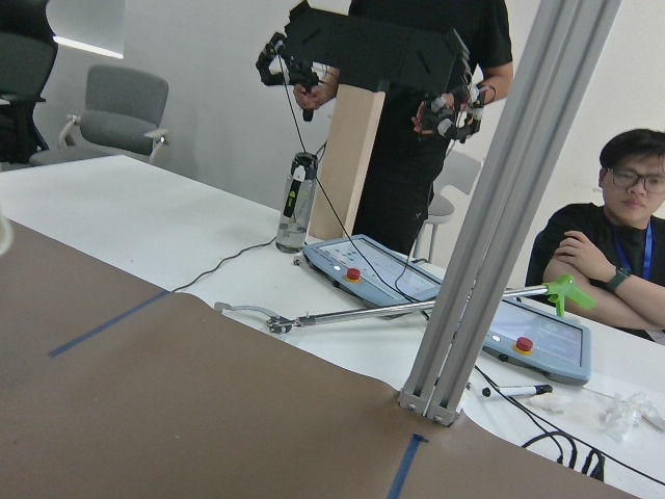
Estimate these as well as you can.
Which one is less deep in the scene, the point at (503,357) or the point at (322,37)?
The point at (503,357).
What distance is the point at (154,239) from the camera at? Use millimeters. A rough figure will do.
About 1070 millimetres.
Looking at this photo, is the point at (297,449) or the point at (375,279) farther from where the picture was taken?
The point at (375,279).
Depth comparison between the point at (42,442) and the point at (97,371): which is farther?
The point at (97,371).
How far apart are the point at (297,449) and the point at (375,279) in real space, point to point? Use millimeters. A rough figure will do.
About 582 millimetres.
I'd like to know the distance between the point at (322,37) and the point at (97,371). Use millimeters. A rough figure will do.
About 888 millimetres.
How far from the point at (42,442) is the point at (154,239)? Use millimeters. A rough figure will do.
About 679 millimetres.
